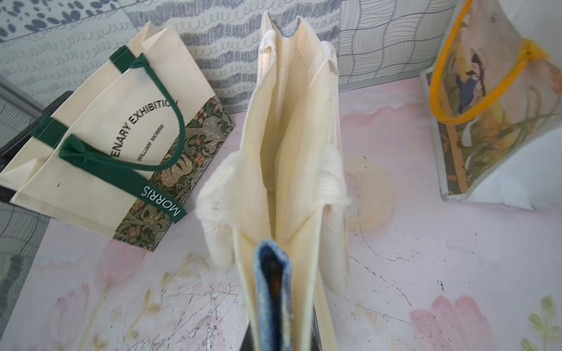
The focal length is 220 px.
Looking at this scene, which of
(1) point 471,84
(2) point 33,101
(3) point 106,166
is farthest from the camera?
(2) point 33,101

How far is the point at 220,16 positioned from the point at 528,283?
670 millimetres

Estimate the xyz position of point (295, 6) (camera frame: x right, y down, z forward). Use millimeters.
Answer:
(27, -307, 435)

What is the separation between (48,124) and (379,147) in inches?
23.14

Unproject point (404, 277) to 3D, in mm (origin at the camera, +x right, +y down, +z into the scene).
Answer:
(203, 158, 369)

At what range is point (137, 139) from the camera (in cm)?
39.7

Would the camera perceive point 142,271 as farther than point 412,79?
No

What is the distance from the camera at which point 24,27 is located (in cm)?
42.7

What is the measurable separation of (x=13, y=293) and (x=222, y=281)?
507 mm

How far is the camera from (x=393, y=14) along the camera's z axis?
46.5cm

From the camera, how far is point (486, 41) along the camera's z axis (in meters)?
0.333

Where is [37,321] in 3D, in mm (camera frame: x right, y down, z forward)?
(-505, 282, 439)

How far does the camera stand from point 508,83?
28.8cm

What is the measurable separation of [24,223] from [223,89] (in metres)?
0.588

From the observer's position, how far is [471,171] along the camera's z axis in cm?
38.4

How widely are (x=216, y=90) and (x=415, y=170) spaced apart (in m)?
0.500

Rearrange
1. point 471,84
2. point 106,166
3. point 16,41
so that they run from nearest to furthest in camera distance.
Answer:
1. point 106,166
2. point 471,84
3. point 16,41

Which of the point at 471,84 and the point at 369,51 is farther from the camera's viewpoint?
the point at 369,51

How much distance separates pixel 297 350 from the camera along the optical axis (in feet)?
0.210

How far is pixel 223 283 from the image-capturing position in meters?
0.411

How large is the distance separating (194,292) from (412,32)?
0.682 meters

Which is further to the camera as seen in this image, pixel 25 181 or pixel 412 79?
pixel 412 79

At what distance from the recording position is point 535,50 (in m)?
0.252
